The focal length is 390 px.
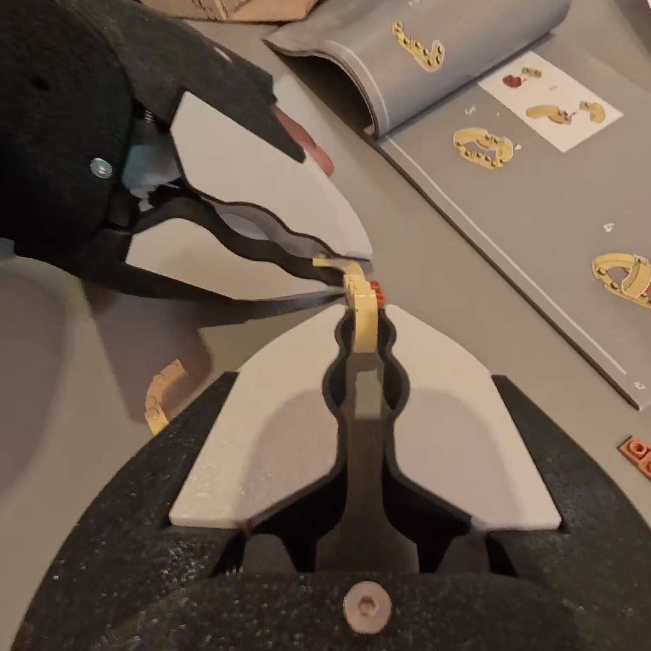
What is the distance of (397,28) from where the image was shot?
0.653ft

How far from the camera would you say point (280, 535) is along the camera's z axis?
67 millimetres

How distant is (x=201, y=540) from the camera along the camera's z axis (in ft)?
0.20

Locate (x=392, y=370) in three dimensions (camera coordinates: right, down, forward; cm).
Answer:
(1.8, 1.2, 9.9)

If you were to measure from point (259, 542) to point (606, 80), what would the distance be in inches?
10.64

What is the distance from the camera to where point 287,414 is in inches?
3.32

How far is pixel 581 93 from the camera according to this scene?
0.656ft

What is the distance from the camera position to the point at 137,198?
15.3cm

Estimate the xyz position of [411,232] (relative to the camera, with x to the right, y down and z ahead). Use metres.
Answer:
(0.045, -0.047, 0.197)

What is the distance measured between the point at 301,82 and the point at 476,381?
0.25 metres

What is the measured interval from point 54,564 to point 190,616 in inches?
1.00

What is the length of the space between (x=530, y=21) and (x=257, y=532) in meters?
0.27

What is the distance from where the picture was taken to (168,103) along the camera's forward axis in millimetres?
126

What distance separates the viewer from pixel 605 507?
0.06 m

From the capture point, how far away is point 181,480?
0.07 metres

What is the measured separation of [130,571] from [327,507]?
1.22 inches

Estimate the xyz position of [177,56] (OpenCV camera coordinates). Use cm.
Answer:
(-4.1, -7.6, 11.9)
